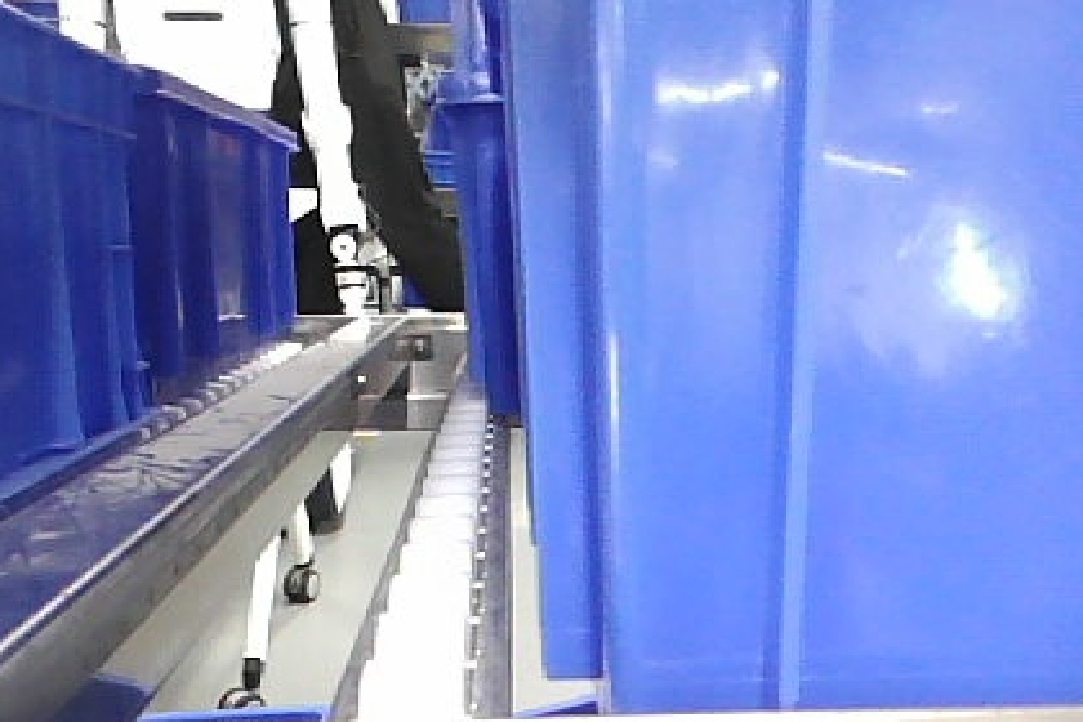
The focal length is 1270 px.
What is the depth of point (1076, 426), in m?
0.202
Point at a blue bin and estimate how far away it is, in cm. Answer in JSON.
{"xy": [210, 171], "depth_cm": 77.9}
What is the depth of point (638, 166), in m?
0.193
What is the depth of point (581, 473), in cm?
25.0
